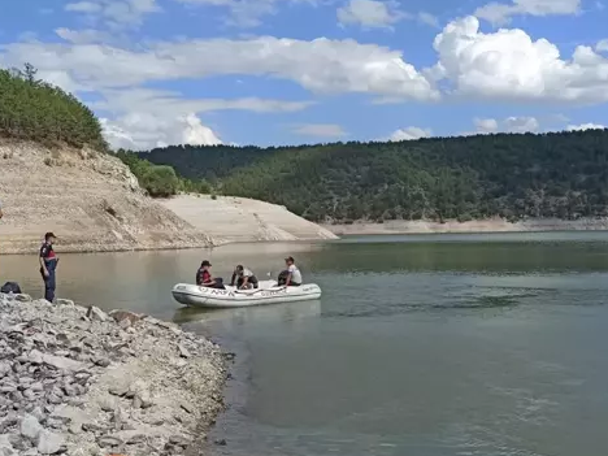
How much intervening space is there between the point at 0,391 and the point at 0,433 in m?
1.29

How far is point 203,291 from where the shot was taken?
2656 cm

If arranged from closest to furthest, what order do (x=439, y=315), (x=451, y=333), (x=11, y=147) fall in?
1. (x=451, y=333)
2. (x=439, y=315)
3. (x=11, y=147)

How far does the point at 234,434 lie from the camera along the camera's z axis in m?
11.9

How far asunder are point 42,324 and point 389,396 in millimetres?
6481

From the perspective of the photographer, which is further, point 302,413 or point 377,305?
point 377,305

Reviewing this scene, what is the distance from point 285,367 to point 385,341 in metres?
4.42

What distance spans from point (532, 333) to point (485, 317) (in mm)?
3529

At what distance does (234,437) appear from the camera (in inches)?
462

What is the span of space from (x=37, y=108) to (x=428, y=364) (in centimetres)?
6618

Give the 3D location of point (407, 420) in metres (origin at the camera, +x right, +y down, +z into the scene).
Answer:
(1.73, 3.22, 12.71)

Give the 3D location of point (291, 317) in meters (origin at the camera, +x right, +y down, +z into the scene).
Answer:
(-0.42, 3.03, 25.59)

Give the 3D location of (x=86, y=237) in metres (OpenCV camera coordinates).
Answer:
(-18.84, 0.79, 65.22)

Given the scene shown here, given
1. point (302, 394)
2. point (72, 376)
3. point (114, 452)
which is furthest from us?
point (302, 394)

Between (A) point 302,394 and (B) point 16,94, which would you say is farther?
(B) point 16,94

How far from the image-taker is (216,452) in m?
10.9

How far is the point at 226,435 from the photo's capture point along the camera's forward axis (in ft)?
38.7

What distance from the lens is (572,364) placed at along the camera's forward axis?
681 inches

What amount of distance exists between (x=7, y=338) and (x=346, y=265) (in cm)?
4075

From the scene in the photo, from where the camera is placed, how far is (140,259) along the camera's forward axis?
56.3 metres

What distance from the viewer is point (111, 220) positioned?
69302 millimetres

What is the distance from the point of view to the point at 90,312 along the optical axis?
664 inches

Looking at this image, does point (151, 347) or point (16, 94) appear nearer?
point (151, 347)
